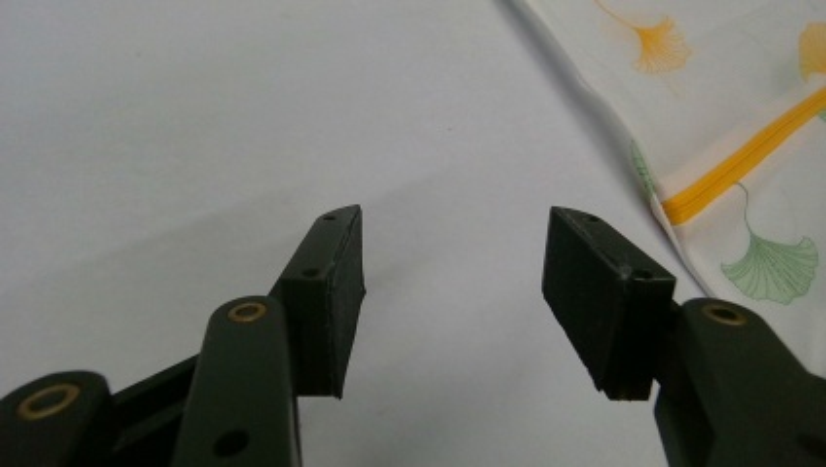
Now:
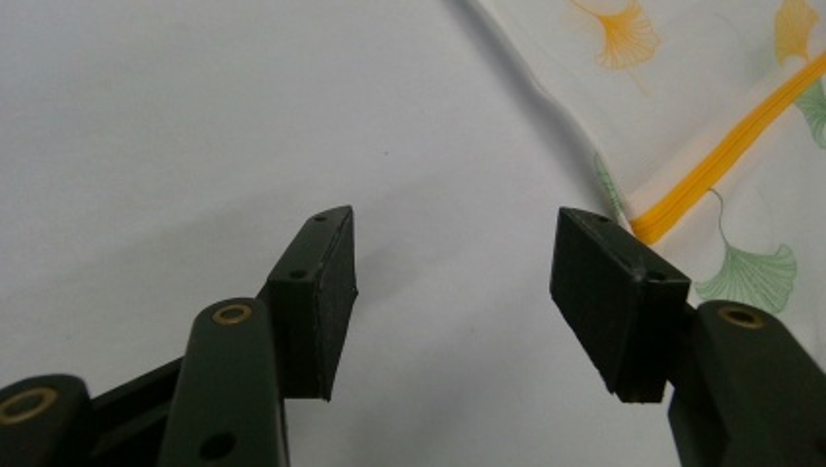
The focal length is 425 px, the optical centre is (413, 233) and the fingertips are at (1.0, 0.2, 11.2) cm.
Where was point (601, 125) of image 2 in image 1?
[637, 119]
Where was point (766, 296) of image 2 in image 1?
[789, 281]
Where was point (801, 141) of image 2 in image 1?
[823, 149]
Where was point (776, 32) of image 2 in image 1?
[800, 51]
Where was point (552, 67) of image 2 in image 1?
[593, 67]
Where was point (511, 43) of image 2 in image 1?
[557, 45]
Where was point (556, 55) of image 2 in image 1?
[596, 58]
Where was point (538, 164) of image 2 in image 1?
[578, 149]
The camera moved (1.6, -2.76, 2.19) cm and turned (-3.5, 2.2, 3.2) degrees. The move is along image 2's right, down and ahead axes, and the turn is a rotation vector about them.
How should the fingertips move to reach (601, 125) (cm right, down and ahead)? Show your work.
Same point in image 1: (637, 119)
Lens distortion: small
With the camera's turn undone = (637, 119) rotated by (3.5, -2.2, -3.2) degrees = (613, 81)
Parallax in y = 81 - 125 = -44 px
Pixels from centre = 81 - 233 = -152 px
Depth = (focal length × move down - pixels from centre × move ahead) / parallax = (425 × (-2.76) - (-152) × 2.19) / (-44) = (-1173 - (-332.88)) / (-44) = -840.12 / (-44) = 19.1 cm
Right of the camera = (x - centre x) × depth / focal length = (601 - 413) × 19.1 / 425 = 8.4 cm
Down from the camera = (y - centre y) × depth / focal length = (125 - 233) × 19.1 / 425 = -4.9 cm
From the fingertips = (right, down, depth) - fingertips = (8.4, -4.9, 19.1) - (1.0, 0.2, 11.2) = (7.4, -5.1, 7.9) cm
Is that point where the fingertips would close? no
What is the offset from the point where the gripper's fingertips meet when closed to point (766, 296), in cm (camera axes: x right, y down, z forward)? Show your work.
Same point in image 1: (789, 281)
Lens distortion: small
With the camera's turn undone = (789, 281) rotated by (3.5, -2.2, -3.2) degrees = (761, 234)
Parallax in y = 234 - 296 = -62 px
Pixels from centre = 234 - 233 = 1 px
Depth = (focal length × move down - pixels from centre × move ahead) / parallax = (425 × (-2.76) - 1 × 2.19) / (-62) = (-1173 - 2.19) / (-62) = -1175.19 / (-62) = 19.0 cm
Right of the camera ≈ 16.0 cm
Down from the camera ≈ 2.8 cm
From the fingertips = (right, down, depth) - fingertips = (16.0, 2.8, 19.0) - (1.0, 0.2, 11.2) = (15.0, 2.6, 7.8) cm
Is that point where the fingertips would close? no
